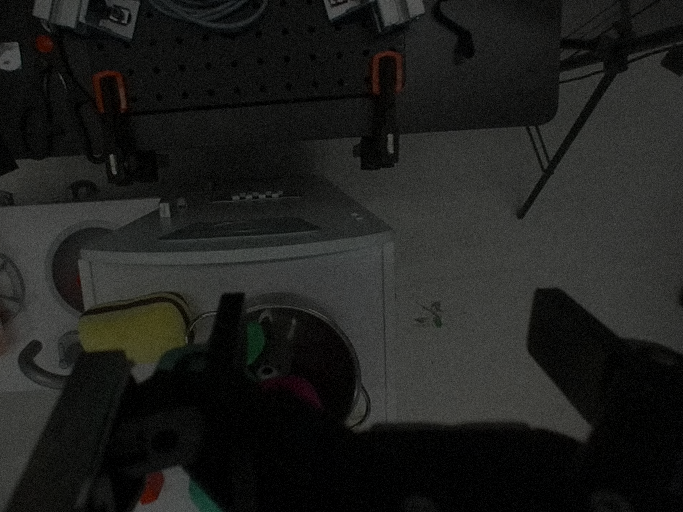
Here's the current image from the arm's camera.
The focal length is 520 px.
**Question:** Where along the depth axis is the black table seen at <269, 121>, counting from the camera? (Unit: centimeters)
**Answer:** Approximately 51.9 cm.

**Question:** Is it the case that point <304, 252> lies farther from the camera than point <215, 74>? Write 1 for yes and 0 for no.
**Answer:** 0

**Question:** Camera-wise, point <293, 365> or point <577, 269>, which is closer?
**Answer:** Point <293, 365>.

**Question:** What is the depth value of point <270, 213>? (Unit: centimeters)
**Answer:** Approximately 55.8 cm.

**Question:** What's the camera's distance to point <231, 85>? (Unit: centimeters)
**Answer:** Approximately 50.2 cm.

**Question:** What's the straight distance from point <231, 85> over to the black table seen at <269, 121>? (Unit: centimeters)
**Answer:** Approximately 5.0 cm.

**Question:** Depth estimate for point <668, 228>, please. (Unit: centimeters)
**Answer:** Approximately 130.0 cm.

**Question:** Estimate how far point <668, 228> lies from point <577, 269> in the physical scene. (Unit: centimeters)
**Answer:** Approximately 22.7 cm.

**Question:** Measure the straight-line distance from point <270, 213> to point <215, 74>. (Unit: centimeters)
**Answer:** Approximately 15.0 cm.

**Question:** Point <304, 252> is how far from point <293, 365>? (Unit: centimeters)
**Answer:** Approximately 10.2 cm.

